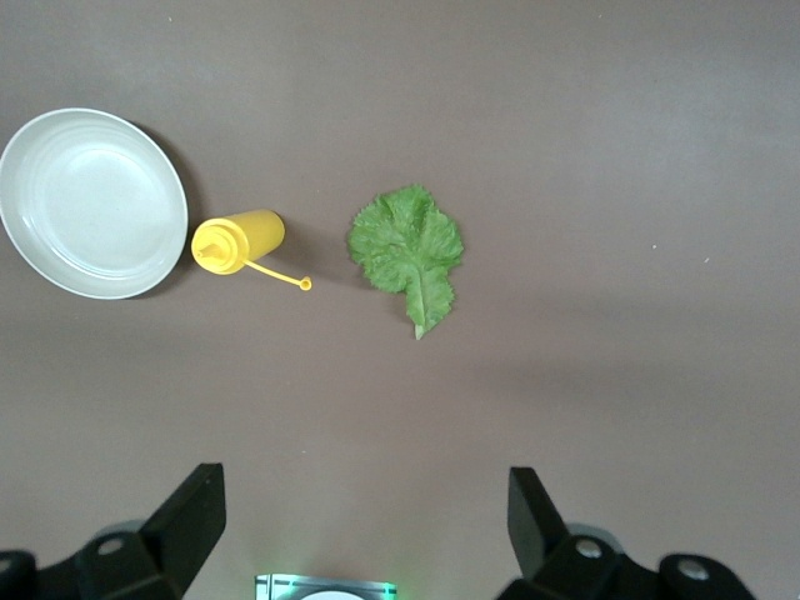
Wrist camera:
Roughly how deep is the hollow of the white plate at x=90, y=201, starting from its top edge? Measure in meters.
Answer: 0.020 m.
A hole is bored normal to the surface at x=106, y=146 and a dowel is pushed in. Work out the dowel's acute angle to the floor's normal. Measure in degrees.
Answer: 14 degrees.
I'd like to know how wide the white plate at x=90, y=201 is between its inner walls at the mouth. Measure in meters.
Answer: 0.185 m.
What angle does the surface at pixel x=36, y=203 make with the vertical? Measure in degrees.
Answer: 68 degrees.
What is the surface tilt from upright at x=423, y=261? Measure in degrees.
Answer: 86 degrees.
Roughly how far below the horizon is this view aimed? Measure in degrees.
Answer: 75 degrees.
